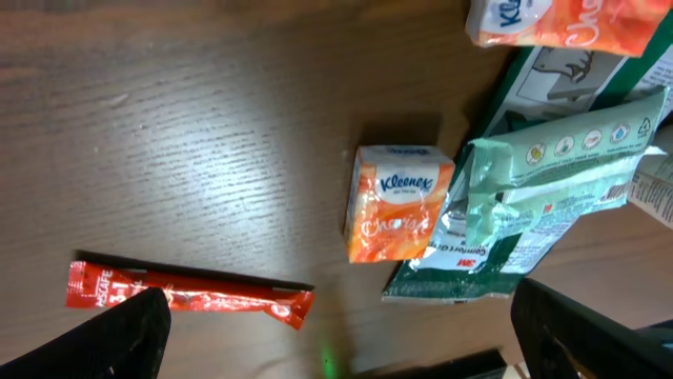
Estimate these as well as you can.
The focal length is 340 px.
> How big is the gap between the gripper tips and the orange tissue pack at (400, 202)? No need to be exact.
That's about 0.11m.
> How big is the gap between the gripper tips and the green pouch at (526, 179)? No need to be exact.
That's about 0.15m.
